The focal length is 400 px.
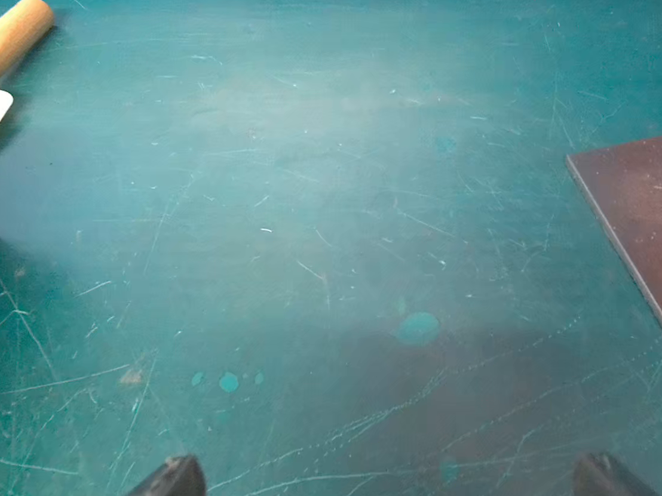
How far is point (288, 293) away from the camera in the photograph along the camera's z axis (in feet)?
0.672

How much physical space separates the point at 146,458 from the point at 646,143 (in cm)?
30.4

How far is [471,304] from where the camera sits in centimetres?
18.7

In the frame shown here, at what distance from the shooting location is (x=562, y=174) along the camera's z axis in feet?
0.723

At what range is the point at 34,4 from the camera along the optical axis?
1.155 feet

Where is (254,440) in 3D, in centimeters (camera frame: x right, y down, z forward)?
(-3.0, 7.4, 16.9)

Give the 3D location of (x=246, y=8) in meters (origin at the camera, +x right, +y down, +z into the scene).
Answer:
(-0.069, -0.192, 0.361)

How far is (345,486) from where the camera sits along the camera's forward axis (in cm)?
15.5

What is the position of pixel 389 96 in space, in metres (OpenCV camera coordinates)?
(0.042, -0.097, 0.276)

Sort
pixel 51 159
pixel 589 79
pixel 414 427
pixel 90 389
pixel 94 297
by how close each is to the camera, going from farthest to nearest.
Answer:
pixel 51 159 → pixel 589 79 → pixel 94 297 → pixel 90 389 → pixel 414 427

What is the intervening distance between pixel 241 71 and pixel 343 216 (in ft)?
0.500

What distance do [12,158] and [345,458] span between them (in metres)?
0.277

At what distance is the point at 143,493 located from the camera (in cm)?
8.0

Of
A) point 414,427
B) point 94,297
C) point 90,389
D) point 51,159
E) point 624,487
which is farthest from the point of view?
point 51,159

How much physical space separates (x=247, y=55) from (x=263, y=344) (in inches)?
8.78

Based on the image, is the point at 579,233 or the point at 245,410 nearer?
the point at 245,410

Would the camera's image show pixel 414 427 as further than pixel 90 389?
No

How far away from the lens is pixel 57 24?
37.7 cm

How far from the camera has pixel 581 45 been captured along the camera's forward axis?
0.281 m

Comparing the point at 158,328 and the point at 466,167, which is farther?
the point at 466,167

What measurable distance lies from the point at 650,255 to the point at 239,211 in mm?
220

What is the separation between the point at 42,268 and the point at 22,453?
91 millimetres

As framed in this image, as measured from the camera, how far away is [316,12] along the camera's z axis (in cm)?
34.4
